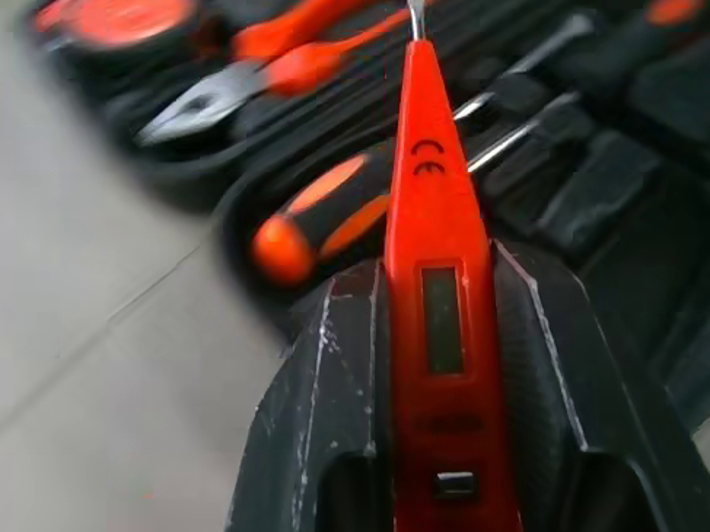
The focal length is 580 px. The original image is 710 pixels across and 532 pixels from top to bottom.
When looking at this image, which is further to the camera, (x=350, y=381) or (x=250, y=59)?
(x=250, y=59)

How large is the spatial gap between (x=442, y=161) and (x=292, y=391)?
0.159 ft

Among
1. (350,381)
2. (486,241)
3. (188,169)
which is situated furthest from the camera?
(188,169)

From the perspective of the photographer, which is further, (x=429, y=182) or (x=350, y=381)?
(x=429, y=182)

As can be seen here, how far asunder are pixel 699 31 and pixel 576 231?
0.112 meters

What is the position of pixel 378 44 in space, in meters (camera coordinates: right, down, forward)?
(0.009, -0.087, 0.221)

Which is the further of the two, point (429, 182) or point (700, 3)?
point (700, 3)

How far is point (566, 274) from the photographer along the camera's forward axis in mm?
74

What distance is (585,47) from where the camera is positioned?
212 millimetres

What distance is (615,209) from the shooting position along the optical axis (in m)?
0.179

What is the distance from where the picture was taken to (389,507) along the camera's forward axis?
60mm

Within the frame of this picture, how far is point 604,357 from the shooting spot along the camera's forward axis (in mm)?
61

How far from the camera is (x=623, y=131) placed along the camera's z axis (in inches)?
7.82

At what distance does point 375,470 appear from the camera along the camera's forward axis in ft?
0.186

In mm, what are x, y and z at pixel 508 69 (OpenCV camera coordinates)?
(59, -76, 214)

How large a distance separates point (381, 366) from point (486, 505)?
0.024 meters

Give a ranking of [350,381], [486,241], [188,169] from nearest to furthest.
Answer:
1. [350,381]
2. [486,241]
3. [188,169]

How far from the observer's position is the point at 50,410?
0.163 metres

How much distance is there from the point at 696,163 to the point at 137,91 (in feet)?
0.675

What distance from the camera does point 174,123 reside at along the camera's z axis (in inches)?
8.18

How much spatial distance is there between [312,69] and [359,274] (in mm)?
149

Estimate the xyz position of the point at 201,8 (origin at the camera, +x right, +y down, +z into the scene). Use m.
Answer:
(-0.064, -0.108, 0.238)

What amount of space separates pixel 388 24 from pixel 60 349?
171 millimetres
